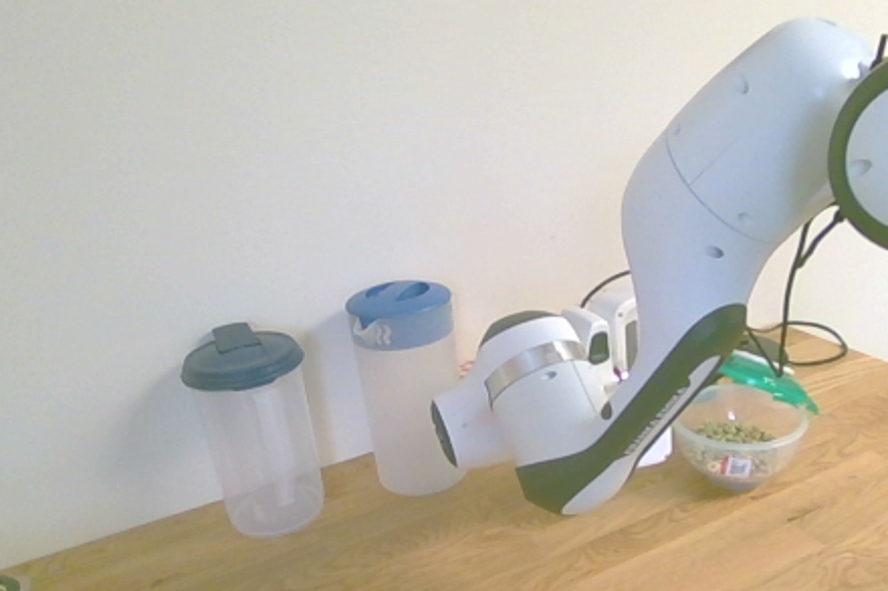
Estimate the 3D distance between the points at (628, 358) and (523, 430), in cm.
19.6
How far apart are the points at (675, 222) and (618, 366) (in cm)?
30.6
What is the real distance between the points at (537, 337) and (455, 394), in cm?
10.4
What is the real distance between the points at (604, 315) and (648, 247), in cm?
26.9
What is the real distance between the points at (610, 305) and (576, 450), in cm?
21.2
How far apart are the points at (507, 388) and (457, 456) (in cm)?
10.0
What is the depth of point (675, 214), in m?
0.500
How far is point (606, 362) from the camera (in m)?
0.779
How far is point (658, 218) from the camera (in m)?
0.510
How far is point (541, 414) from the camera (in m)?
0.654
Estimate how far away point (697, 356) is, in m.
0.539
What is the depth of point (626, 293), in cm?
81.0
